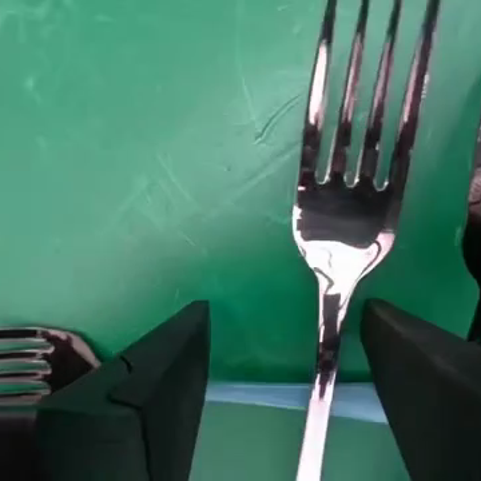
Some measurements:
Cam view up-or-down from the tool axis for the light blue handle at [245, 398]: Down.
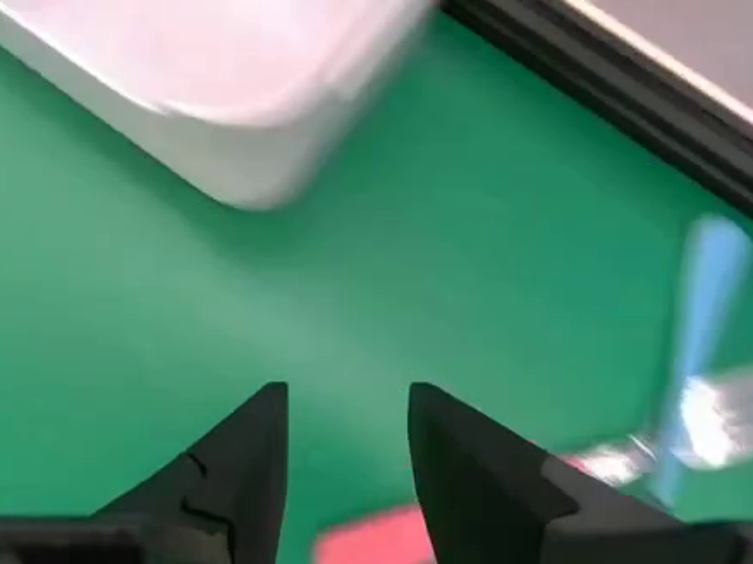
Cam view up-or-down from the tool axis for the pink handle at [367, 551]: Down.
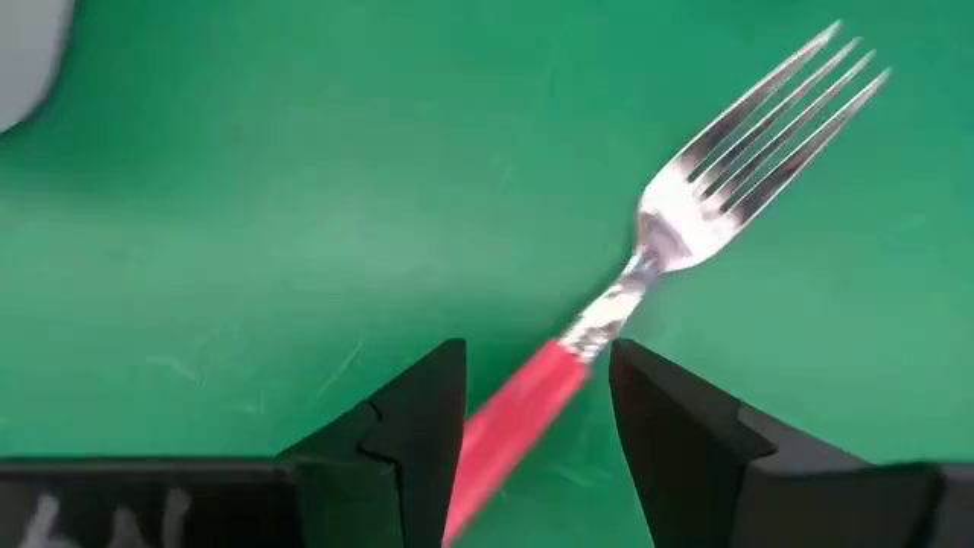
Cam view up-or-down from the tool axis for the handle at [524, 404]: Down.
